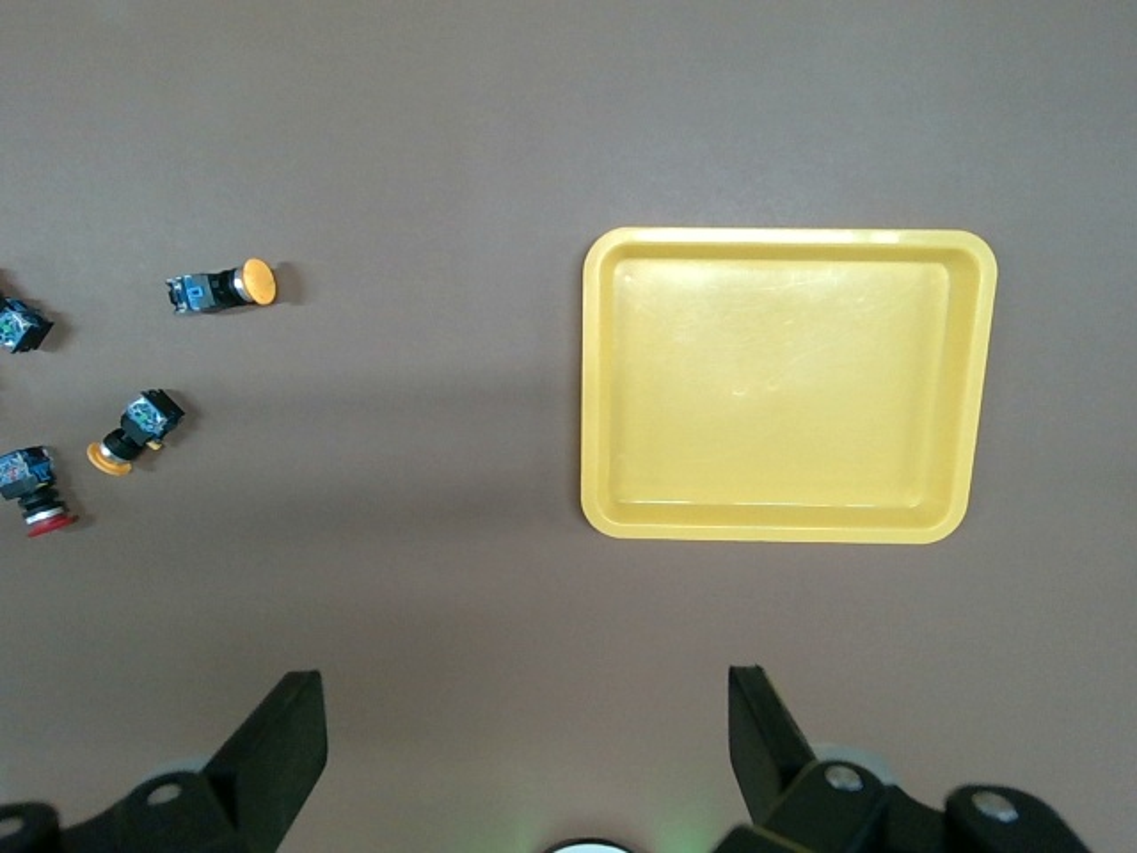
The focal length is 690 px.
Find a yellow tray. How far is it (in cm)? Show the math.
Location: (786, 382)
Endpoints: (582, 383), (983, 387)
Span in the image = sqrt((983 - 582)^2 + (387 - 383)^2) = 401 px
True span: about 33.7 cm
Depth = focal length * true span / span in the image = 690 * 33.7 / 401 = 58.0 cm
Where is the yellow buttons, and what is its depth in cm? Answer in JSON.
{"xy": [222, 286], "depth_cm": 57.1}
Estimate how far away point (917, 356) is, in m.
0.590
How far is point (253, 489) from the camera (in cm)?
64.0
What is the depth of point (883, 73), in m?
0.546
